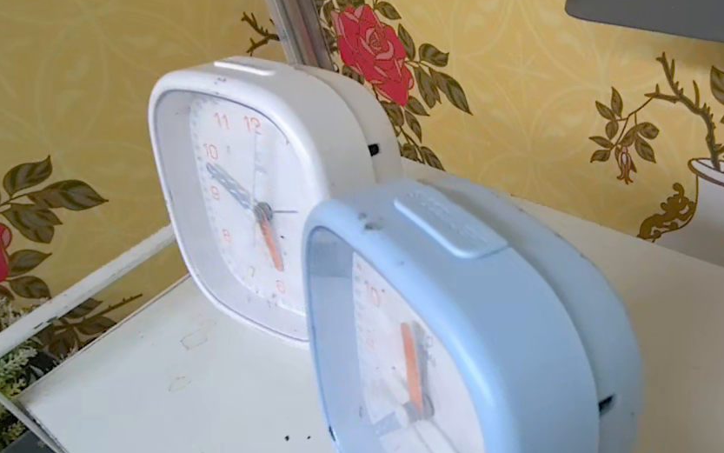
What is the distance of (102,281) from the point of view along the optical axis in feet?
0.93

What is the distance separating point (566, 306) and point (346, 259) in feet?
0.21

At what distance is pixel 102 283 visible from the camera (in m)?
0.28

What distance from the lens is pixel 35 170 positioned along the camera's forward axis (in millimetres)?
699

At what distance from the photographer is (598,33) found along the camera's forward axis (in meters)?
0.52

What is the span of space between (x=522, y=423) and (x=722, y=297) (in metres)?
0.15

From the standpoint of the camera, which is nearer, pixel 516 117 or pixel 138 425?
pixel 138 425

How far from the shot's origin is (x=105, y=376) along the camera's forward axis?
273 mm

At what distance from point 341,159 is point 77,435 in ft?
0.48

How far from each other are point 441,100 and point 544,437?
65.1 centimetres

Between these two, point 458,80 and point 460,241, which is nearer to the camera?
point 460,241

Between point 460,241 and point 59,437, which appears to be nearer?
point 460,241

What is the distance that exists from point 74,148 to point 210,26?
0.638ft

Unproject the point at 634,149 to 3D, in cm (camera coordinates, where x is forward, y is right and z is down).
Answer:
(54.6, 27.0, -7.3)

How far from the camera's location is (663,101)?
497 millimetres

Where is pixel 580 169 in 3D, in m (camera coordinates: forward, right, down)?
(0.612, 0.239, -0.060)

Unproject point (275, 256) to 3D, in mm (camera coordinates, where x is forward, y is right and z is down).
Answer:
(244, -30, 12)

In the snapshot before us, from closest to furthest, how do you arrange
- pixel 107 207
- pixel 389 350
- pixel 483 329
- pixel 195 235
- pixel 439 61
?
pixel 483 329
pixel 389 350
pixel 195 235
pixel 439 61
pixel 107 207

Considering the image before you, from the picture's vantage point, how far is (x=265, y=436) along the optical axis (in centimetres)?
22.2

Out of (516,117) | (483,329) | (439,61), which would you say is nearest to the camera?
(483,329)

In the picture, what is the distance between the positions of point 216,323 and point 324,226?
5.84 inches

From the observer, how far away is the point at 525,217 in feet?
0.44

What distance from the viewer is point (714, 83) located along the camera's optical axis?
452 millimetres
